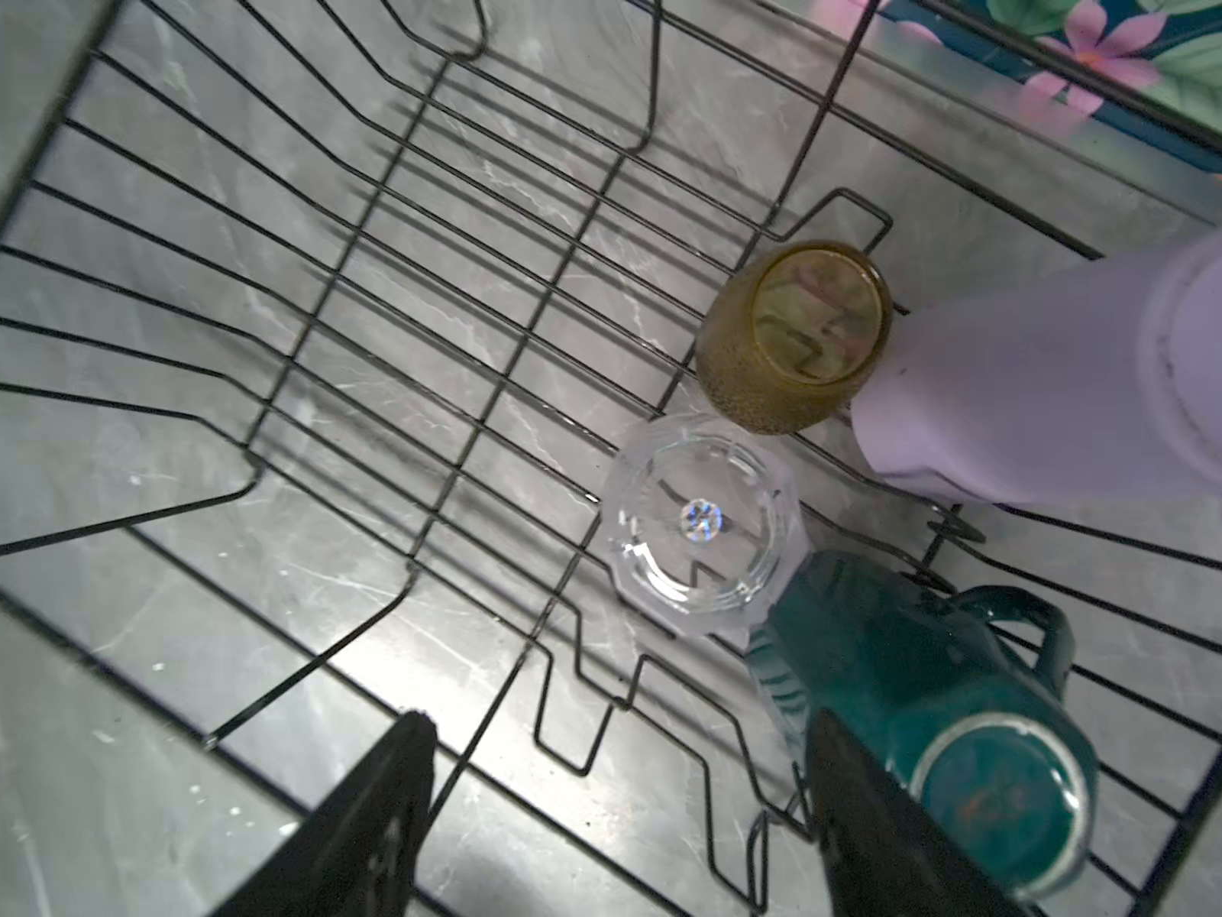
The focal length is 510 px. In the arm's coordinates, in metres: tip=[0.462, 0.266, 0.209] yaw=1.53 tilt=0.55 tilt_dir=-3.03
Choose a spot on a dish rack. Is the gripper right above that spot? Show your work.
Dish rack: pixel (459, 84)
Where the gripper would land: (638, 567)
Offset right in the picture: about -0.104 m
Offset up in the picture: about 0.260 m
Picture right, in the arm's axes = (cos(yaw), sin(yaw)) = (cos(1.53), sin(1.53)) = (0.041, 0.999)
Picture up, in the arm's axes = (-sin(yaw), cos(yaw)) = (-0.999, 0.041)
Move = offset right * picture right + offset up * picture up = -0.104 * (0.041, 0.999) + 0.260 * (-0.999, 0.041) = (-0.264, -0.093) m
New position = tip + move = (0.462, 0.266) + (-0.264, -0.093) = (0.198, 0.173) m
Distance to move = sqrt((-0.264)^2 + (-0.093)^2) = 0.280 m
Lined up (within 0.02 m)? 0.280 >= 0.02, so no
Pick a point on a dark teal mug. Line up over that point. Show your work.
Dark teal mug: pixel (866, 647)
Where the gripper would land: (638, 567)
Offset right in the picture: about 0.076 m
Offset up in the picture: about -0.006 m
Picture right, in the arm's axes = (cos(yaw), sin(yaw)) = (cos(1.53), sin(1.53)) = (0.041, 0.999)
Picture up, in the arm's axes = (-sin(yaw), cos(yaw)) = (-0.999, 0.041)
Move = offset right * picture right + offset up * picture up = 0.076 * (0.041, 0.999) + (-0.006) * (-0.999, 0.041) = (0.009, 0.076) m
New position = tip + move = (0.462, 0.266) + (0.009, 0.076) = (0.471, 0.342) m
Distance to move = sqrt(0.009^2 + 0.076^2) = 0.077 m
Lined up before the move (within 0.02 m)? 0.077 >= 0.02, so no
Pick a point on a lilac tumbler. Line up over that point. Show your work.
Lilac tumbler: pixel (1126, 377)
Where the gripper would land: (638, 567)
Offset right in the picture: about 0.121 m
Offset up in the picture: about 0.067 m
Picture right, in the arm's axes = (cos(yaw), sin(yaw)) = (cos(1.53), sin(1.53)) = (0.041, 0.999)
Picture up, in the arm's axes = (-sin(yaw), cos(yaw)) = (-0.999, 0.041)
Move = offset right * picture right + offset up * picture up = 0.121 * (0.041, 0.999) + 0.067 * (-0.999, 0.041) = (-0.062, 0.124) m
New position = tip + move = (0.462, 0.266) + (-0.062, 0.124) = (0.400, 0.390) m
Distance to move = sqrt((-0.062)^2 + 0.124^2) = 0.139 m
Lined up before the move (within 0.02 m)? 0.139 >= 0.02, so no
